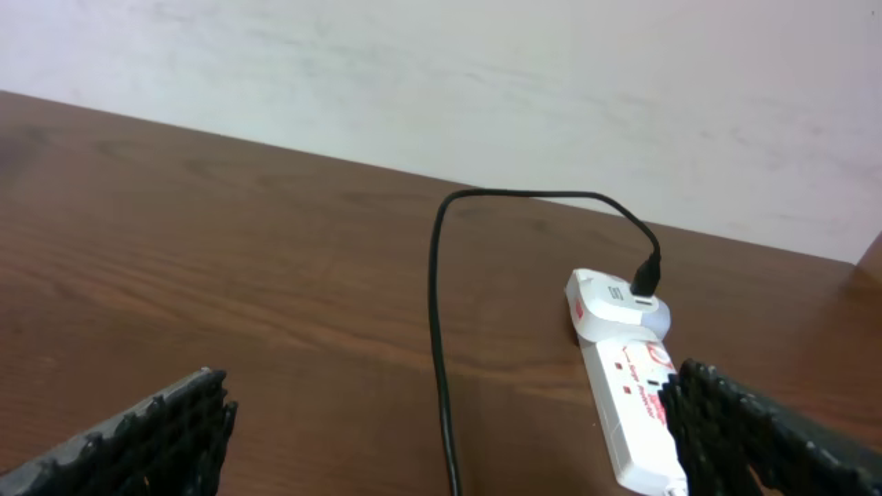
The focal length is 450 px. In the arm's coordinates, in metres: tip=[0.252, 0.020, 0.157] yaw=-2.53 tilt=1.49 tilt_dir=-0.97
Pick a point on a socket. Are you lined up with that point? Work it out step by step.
Socket: at (627, 400)
Going straight down, the gripper lands: below the image
Gap right in the image ≈ 0.148 m
Gap up in the image ≈ 0.145 m
Image right, in the arm's axes = (cos(yaw), sin(yaw)) = (cos(-2.53), sin(-2.53)) = (-0.819, -0.574)
Image up, in the arm's axes = (-sin(yaw), cos(yaw)) = (0.574, -0.819)
Move = gap right × image right + gap up × image up = 0.148 × (-0.819, -0.574) + 0.145 × (0.574, -0.819) = (-0.038, -0.204) m
New position = tip + move = (0.252, 0.020) + (-0.038, -0.204) = (0.214, -0.184) m
Distance to move = √((-0.038)² + (-0.204)²) = 0.208 m
Lined up (within 0.02 m)? 0.208 ≥ 0.02, so no
